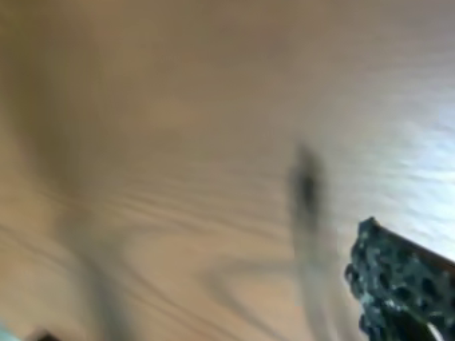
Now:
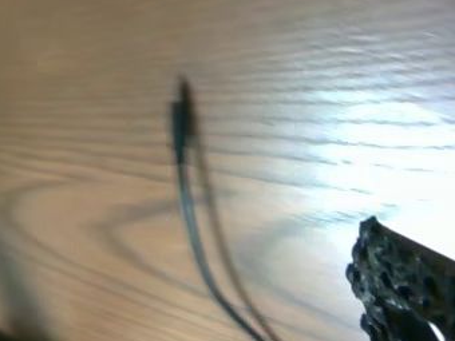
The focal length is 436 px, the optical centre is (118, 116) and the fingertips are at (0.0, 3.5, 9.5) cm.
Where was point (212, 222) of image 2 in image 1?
[331, 288]
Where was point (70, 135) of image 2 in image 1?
[185, 186]
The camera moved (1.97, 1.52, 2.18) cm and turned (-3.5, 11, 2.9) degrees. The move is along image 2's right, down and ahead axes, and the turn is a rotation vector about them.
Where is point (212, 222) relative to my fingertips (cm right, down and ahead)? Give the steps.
Same point in image 1: (331, 288)
Lens distortion: small, but the point shifts too little to triangulate reliably
Depth by eye ≈ 21.9 cm
Right of the camera = (x − centre x) × depth ÷ focal length = (212 − 118) × 21.9 ÷ 436 = 4.7 cm
Down from the camera = (y − centre y) × depth ÷ focal length = (222 − 116) × 21.9 ÷ 436 = 5.3 cm
Offset = (right, down, depth) − fingertips = (4.7, 5.3, 21.9) − (0.0, 3.5, 9.5) = (4.7, 1.8, 12.4) cm
Between the fingers? no
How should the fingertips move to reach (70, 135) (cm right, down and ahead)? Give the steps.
Same point in image 1: (185, 186)
Lens distortion: small
With the camera's turn undone = (185, 186) rotated by (3.5, -11, -2.9) degrees = (103, 157)
Disparity in x = 103 − 70 = 33 px
Pixels from centre = 103 − 118 = -15 px
Depth = (focal length × move right − pixels from centre × move ahead) ÷ disparity = (436 × 1.97 − (-15) × 2.18) ÷ 33 = (858.92 − (-32.7)) ÷ 33 = 891.62 ÷ 33 = 27.0 cm
Right of the camera = (x − centre x) × depth ÷ focal length = (70 − 118) × 27.0 ÷ 436 = -3.0 cm
Down from the camera = (y − centre y) × depth ÷ focal length = (135 − 116) × 27.0 ÷ 436 = 1.2 cm
Offset = (right, down, depth) − fingertips = (-3.0, 1.2, 27.0) − (0.0, 3.5, 9.5) = (-3.0, -2.3, 17.5) cm
Between the fingers? no
